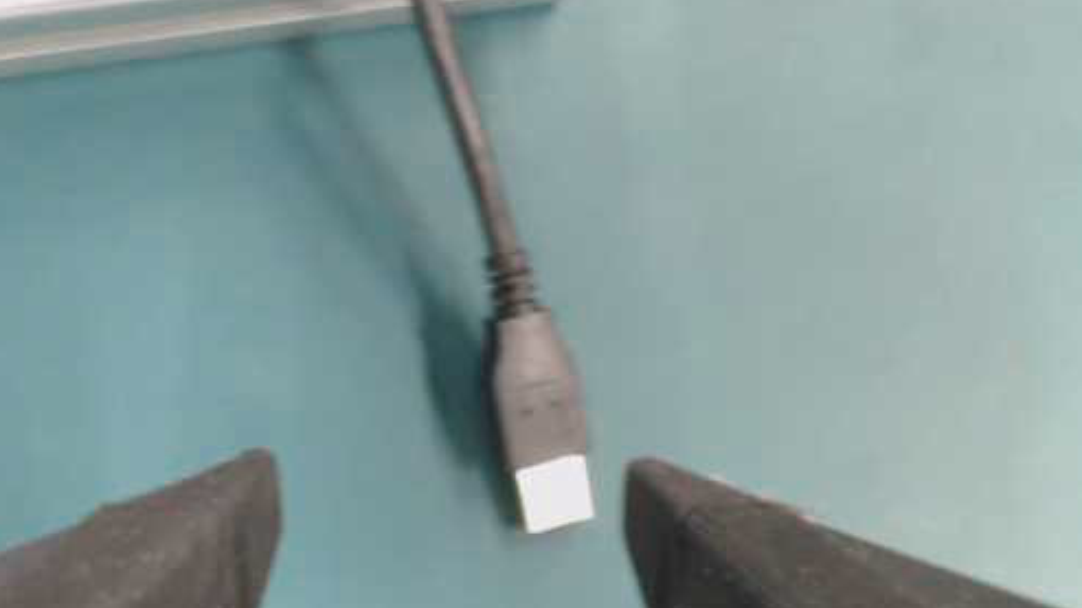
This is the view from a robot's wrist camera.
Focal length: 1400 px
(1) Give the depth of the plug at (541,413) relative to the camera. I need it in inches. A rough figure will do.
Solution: 10in
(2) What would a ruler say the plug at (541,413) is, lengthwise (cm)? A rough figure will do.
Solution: 4cm
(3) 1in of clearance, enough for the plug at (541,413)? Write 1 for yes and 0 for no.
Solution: 1
